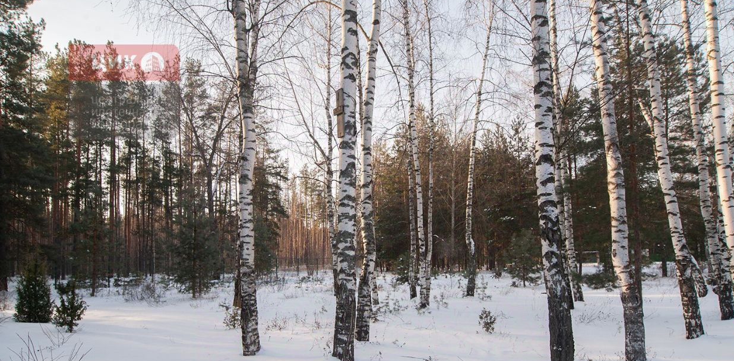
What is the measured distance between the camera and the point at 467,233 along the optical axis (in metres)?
15.0

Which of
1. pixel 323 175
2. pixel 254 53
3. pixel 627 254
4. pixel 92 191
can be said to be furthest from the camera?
pixel 92 191

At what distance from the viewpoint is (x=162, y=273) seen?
27.0 metres

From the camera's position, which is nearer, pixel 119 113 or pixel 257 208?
pixel 119 113

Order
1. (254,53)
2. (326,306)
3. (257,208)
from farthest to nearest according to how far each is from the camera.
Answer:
(257,208) → (326,306) → (254,53)

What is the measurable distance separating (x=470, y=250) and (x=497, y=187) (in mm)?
13407

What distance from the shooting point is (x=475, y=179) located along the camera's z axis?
28.5 m

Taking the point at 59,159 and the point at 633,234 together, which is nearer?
the point at 633,234

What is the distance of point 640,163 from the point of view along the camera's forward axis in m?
15.2

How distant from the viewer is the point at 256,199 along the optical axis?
3231 cm

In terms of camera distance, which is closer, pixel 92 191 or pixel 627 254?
pixel 627 254

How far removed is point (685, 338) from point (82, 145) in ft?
103

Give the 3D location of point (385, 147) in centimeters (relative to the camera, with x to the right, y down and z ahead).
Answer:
(129, -234, 2810)

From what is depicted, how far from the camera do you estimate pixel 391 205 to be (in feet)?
96.3

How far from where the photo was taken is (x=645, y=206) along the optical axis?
16.0 meters

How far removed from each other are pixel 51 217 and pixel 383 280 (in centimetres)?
2287

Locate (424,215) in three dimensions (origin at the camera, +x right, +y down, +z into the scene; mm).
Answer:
(4461, 2721, 30386)

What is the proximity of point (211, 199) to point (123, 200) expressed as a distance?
2142 centimetres

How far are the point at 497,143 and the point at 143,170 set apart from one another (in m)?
26.7

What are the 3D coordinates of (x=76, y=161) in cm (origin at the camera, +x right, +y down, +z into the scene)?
(-1787, -115, 2454)

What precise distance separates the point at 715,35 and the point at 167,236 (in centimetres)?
2167

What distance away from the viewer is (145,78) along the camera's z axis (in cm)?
2372

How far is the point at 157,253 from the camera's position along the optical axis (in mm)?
27125
